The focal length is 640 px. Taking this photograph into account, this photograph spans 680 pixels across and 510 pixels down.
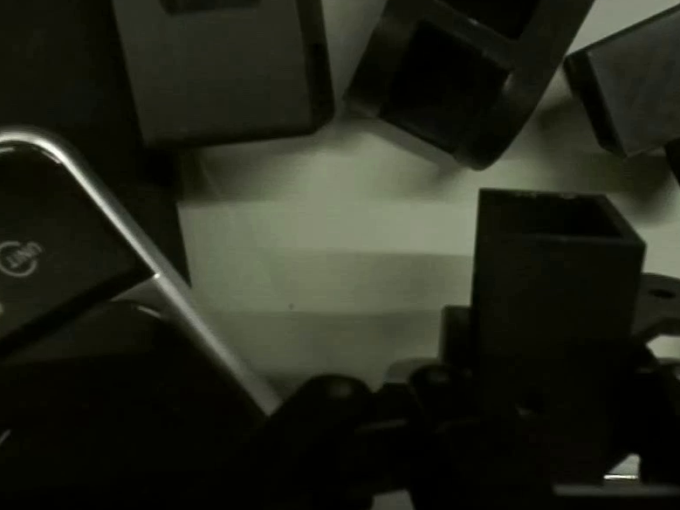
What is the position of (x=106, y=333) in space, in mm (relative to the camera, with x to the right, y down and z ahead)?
(-65, 22, 190)

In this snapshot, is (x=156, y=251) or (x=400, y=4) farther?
(x=156, y=251)

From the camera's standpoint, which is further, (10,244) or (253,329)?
(253,329)

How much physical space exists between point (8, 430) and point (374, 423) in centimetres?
13.4

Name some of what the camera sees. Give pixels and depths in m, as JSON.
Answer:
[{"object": "hollow black block", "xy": [557, 289], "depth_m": 0.127}]

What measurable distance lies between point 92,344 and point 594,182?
16.2 centimetres

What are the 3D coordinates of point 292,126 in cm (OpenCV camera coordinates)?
(-1.1, -3.2, 16.3)

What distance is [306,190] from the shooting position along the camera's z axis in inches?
8.42

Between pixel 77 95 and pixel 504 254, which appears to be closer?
pixel 504 254

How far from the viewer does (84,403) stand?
197mm

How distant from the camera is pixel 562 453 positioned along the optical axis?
0.455ft

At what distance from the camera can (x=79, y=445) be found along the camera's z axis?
20.2 cm

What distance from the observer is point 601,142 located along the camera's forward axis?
0.182 m

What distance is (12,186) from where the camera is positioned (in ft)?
0.580

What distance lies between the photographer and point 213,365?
196 mm

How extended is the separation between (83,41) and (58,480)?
13.0 centimetres

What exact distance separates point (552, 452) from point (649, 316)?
0.129ft

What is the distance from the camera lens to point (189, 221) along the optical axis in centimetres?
22.1
